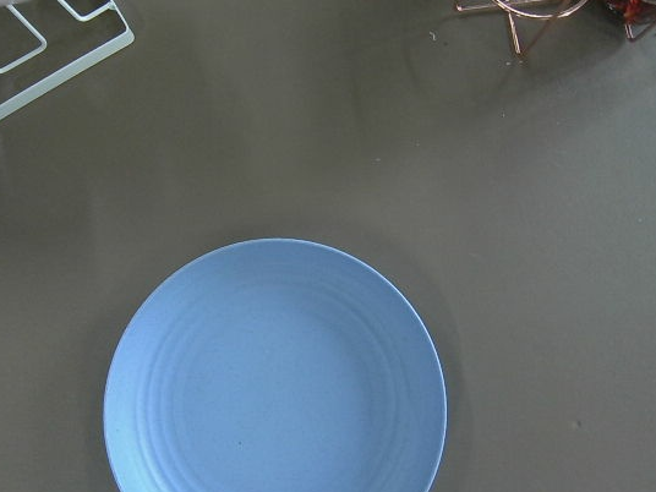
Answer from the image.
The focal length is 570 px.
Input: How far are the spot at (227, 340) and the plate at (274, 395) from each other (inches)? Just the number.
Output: 2.0
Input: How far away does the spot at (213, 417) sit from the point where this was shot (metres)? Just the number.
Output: 0.392
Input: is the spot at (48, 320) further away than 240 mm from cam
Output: yes
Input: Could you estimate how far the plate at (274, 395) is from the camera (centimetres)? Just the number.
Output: 39.6
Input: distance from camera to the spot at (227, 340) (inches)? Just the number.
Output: 15.7
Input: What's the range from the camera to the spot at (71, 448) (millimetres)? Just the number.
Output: 389
